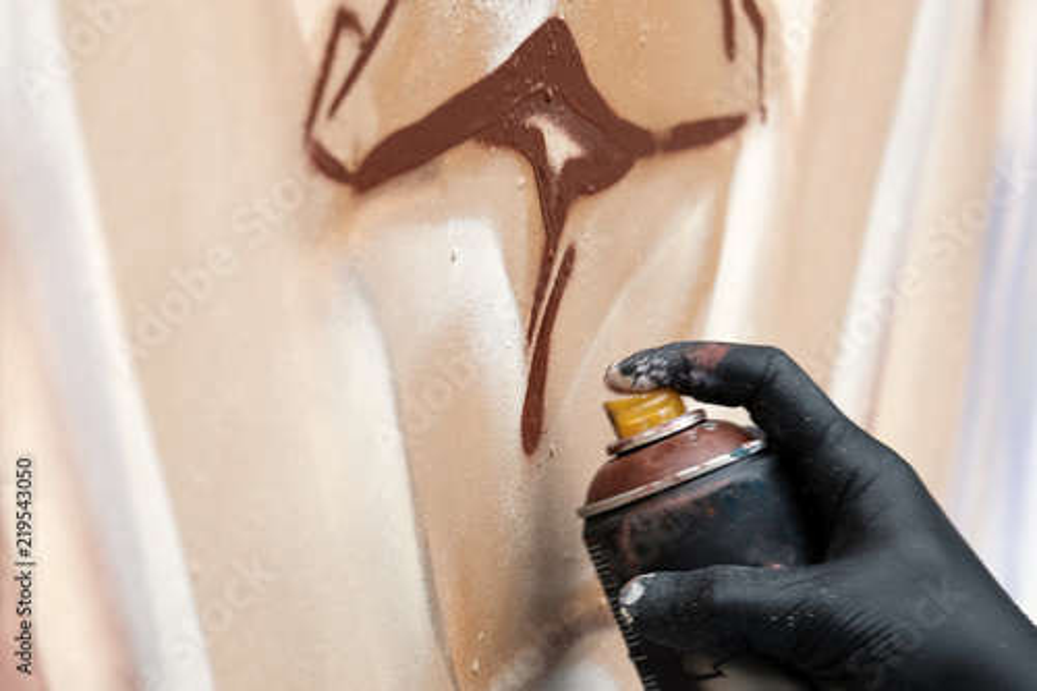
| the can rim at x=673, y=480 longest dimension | 66 millimeters |
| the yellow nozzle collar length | 25 millimeters |
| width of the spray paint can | 70 millimeters |
